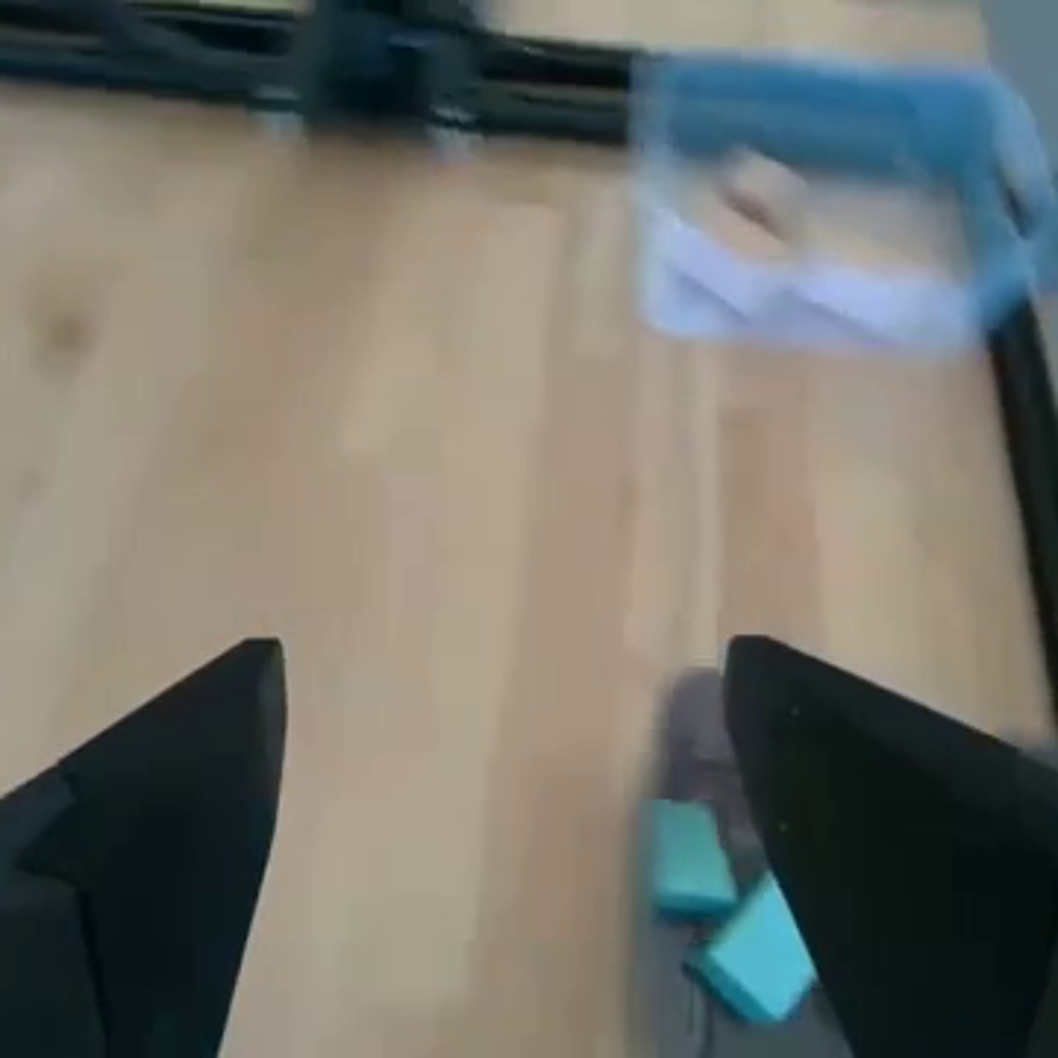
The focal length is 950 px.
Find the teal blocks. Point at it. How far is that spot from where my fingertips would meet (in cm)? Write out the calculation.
Where the fingertips would meet: at (521, 689), depth ≈ 10.9 cm
Teal blocks: at (724, 897), depth ≈ 33.1 cm
Ahead = object depth - fingertip depth = 33.1 - 10.9 = 22.2 cm
Right of the fingertips ≈ 9.3 cm
Down from the fingertips ≈ 11.1 cm
Distance = sqrt(ahead^2 + right^2 + down^2) = sqrt(22.2^2 + 9.3^2 + 11.1^2) = 26.5 cm
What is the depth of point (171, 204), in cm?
55.4
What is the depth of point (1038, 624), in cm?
42.2
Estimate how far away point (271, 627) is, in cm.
42.5
